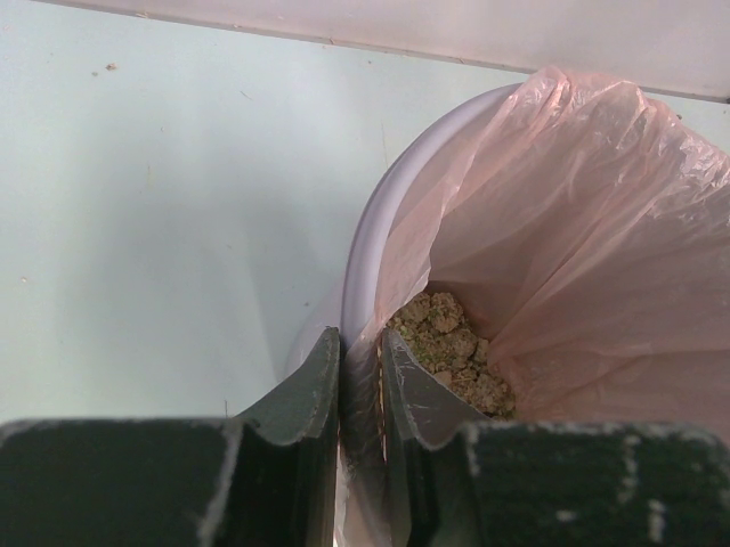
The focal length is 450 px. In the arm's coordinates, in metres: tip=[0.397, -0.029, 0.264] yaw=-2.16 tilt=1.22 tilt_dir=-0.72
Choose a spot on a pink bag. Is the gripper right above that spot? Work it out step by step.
Pink bag: pixel (570, 228)
Where the gripper would land: (363, 330)
Offset right in the image ≈ 0.127 m
Offset up in the image ≈ 0.068 m
Image right, in the arm's axes = (cos(yaw), sin(yaw)) = (cos(-2.16), sin(-2.16)) = (-0.556, -0.831)
Image up, in the arm's axes = (-sin(yaw), cos(yaw)) = (0.831, -0.556)
Move = offset right · image right + offset up · image up = 0.127 · (-0.556, -0.831) + 0.068 · (0.831, -0.556) = (-0.014, -0.143) m
Target = tip + move = (0.397, -0.029) + (-0.014, -0.143) = (0.383, -0.172) m
Length of the move = √((-0.014)² + (-0.143)²) = 0.144 m
Lined up (within 0.02 m)? 0.144 ≥ 0.02, so no
